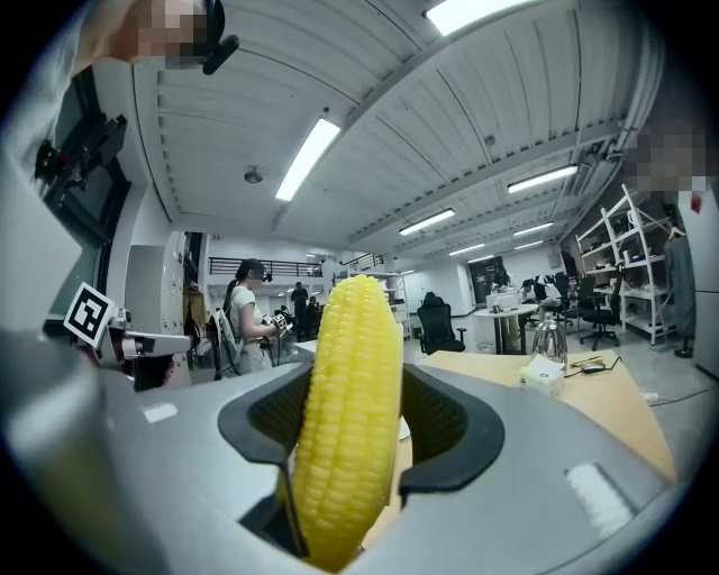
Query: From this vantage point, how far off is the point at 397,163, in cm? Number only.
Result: 190.3
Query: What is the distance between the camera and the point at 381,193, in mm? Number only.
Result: 2539
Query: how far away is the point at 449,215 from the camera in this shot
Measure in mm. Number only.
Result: 2603
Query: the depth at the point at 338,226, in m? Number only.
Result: 3.496
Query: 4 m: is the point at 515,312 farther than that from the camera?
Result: no
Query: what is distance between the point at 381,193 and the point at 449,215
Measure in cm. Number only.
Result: 122.9
